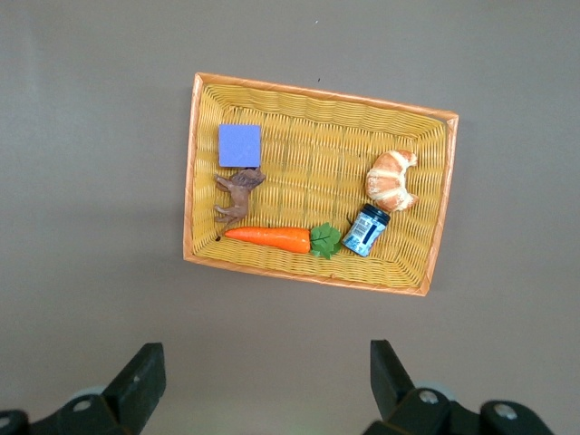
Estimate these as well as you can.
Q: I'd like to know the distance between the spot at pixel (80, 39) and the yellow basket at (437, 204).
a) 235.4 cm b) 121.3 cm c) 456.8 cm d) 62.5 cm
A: d) 62.5 cm
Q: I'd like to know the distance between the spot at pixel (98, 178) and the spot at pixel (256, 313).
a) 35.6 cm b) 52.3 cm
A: a) 35.6 cm
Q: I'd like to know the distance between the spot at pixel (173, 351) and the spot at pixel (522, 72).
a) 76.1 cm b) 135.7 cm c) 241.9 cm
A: a) 76.1 cm
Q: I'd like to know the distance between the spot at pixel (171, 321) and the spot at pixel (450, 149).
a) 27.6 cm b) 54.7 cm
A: b) 54.7 cm
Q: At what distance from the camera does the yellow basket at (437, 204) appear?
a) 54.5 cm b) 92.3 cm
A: a) 54.5 cm
